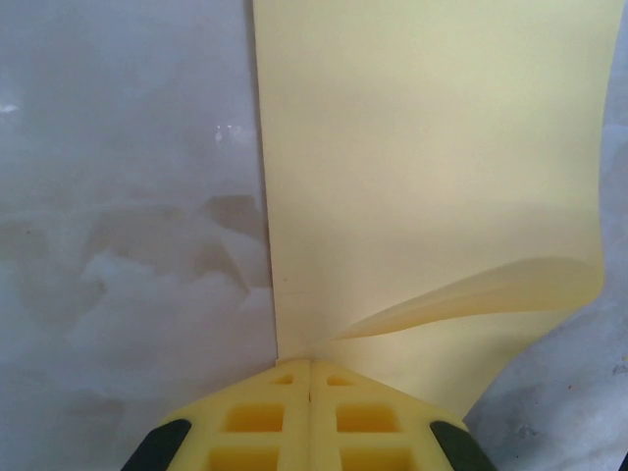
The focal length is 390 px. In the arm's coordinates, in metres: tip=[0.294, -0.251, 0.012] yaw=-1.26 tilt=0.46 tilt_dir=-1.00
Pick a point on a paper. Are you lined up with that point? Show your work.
Paper: at (433, 128)
Where the gripper would land: (308, 376)
Gap right in the image: about 0.031 m
Gap up in the image: about 0.057 m
Image right, in the arm's axes = (cos(yaw), sin(yaw)) = (cos(-1.26), sin(-1.26)) = (0.306, -0.952)
Image up, in the arm's axes = (-sin(yaw), cos(yaw)) = (0.952, 0.306)
Move = gap right * image right + gap up * image up = 0.031 * (0.306, -0.952) + 0.057 * (0.952, 0.306) = (0.064, -0.012) m
Target = tip + move = (0.294, -0.251) + (0.064, -0.012) = (0.358, -0.263) m
Length of the move = sqrt(0.064^2 + (-0.012)^2) = 0.065 m
Lined up (within 0.02 m)? 0.065 >= 0.02, so no
